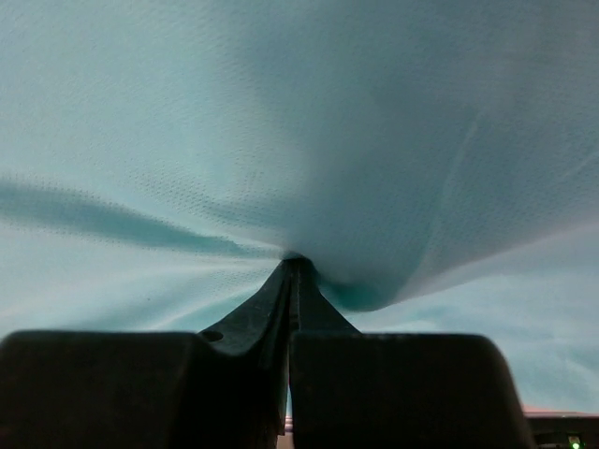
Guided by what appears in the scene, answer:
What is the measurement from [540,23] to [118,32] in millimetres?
88

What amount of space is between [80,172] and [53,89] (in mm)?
28

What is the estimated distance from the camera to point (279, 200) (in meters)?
0.11

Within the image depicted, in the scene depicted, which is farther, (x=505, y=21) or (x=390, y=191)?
(x=390, y=191)

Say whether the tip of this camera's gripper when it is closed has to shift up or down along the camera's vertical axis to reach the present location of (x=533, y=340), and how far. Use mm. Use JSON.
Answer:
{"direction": "down", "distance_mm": 42}

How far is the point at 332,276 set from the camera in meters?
0.15

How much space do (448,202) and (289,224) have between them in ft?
0.17

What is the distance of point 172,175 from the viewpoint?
0.11 meters

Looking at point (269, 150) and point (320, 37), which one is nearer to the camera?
point (320, 37)

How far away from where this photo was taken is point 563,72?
0.08 metres

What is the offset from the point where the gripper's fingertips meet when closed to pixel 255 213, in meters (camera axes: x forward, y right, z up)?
(-0.032, -0.011, 0.021)

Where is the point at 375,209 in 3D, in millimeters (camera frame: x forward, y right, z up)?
(116, 22, 4)

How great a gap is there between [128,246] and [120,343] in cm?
11.6

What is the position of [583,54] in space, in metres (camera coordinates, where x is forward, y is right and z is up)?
(0.076, 0.058, 0.035)

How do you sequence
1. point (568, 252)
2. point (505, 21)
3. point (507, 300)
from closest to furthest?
1. point (505, 21)
2. point (568, 252)
3. point (507, 300)

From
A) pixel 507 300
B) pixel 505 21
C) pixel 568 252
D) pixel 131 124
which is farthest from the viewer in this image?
pixel 507 300

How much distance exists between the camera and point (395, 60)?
8.1 cm

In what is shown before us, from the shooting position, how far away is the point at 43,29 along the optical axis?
0.08 meters

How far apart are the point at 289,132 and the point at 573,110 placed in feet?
0.23

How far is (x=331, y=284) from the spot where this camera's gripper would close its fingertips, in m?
0.02

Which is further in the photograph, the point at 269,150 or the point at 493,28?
the point at 269,150

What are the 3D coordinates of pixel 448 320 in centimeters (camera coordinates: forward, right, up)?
(17.1, 6.6, -4.6)

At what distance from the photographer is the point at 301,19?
7.5 centimetres

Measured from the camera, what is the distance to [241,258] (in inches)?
5.50

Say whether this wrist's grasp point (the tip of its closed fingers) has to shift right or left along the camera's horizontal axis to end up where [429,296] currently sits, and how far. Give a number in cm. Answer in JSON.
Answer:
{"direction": "right", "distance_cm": 5.8}

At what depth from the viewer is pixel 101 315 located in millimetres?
177

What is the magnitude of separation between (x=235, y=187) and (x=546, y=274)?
122 millimetres
